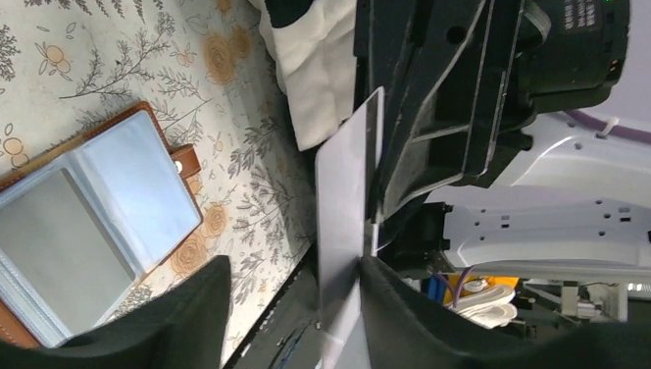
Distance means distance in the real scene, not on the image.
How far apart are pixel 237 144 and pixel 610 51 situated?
0.931ft

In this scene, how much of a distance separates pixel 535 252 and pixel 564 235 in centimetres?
3.3

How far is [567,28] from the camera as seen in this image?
0.790ft

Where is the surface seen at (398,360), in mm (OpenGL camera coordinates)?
(15, -36, -85)

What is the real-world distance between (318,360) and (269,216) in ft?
0.657

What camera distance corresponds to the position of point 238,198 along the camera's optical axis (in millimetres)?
390

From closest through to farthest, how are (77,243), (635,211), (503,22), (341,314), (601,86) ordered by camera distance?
(341,314) < (503,22) < (77,243) < (601,86) < (635,211)

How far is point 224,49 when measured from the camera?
1.255 feet

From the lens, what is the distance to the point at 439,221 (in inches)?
19.77

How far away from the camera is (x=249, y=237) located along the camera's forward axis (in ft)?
1.315

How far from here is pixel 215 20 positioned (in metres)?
0.374

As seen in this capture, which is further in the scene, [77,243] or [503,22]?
[77,243]

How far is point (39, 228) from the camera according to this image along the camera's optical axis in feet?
0.707

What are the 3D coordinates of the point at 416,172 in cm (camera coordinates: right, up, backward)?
(3.8, 0.5, -18.2)

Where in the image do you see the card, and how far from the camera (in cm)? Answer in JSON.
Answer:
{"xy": [345, 211], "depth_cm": 13.4}

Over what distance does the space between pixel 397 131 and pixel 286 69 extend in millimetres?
253

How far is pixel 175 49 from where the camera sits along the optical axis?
0.328 metres

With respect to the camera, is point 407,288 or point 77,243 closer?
point 407,288
